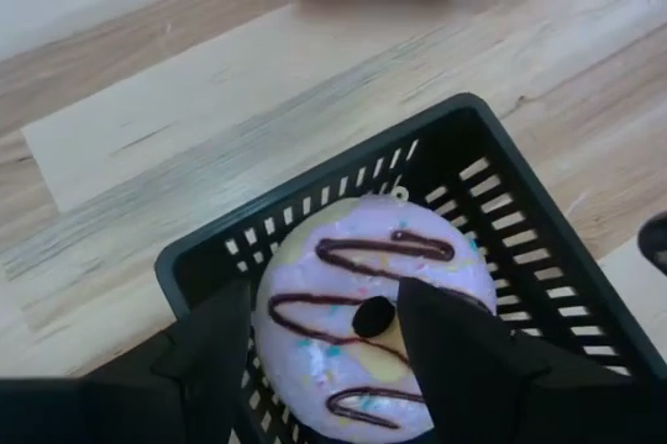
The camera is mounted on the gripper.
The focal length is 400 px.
Operator: Is the pink-iced doughnut at pixel (371, 313) to your left, gripper-wise? (Y/N)
Robot: N.
